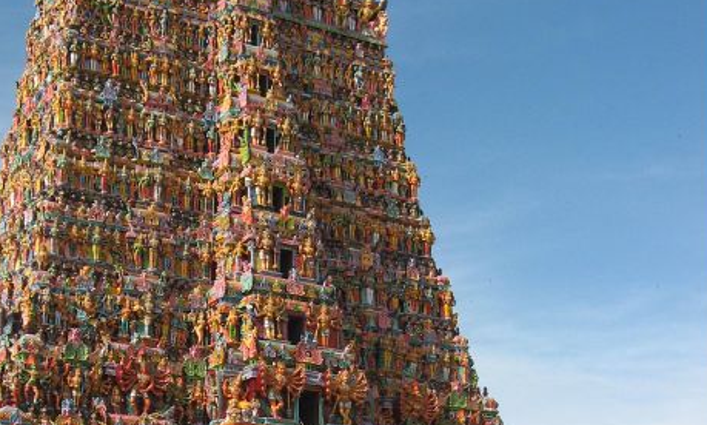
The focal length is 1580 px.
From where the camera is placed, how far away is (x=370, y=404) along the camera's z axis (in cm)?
6135

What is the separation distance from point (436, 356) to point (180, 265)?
11.3 metres

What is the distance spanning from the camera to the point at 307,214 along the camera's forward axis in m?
60.3

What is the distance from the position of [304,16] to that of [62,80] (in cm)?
1314

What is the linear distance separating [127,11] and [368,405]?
18.2m

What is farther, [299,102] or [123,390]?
[299,102]

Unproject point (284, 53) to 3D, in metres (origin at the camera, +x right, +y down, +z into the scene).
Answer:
(-2.89, -6.69, 66.43)

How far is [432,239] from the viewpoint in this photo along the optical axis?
66.4m

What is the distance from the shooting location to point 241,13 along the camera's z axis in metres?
63.0

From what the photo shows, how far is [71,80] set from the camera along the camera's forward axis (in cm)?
5948

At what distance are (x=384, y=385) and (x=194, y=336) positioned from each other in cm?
856

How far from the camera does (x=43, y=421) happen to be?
5235 cm

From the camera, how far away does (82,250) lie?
187ft

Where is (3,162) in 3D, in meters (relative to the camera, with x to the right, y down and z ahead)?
(-13.86, -1.99, 61.95)

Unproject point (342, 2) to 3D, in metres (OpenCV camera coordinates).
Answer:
(-0.47, -9.18, 69.29)

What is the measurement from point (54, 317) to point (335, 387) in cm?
1033

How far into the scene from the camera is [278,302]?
57.3m

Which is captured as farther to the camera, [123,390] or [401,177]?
[401,177]

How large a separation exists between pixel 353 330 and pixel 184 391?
8598 mm

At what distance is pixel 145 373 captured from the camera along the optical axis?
182ft
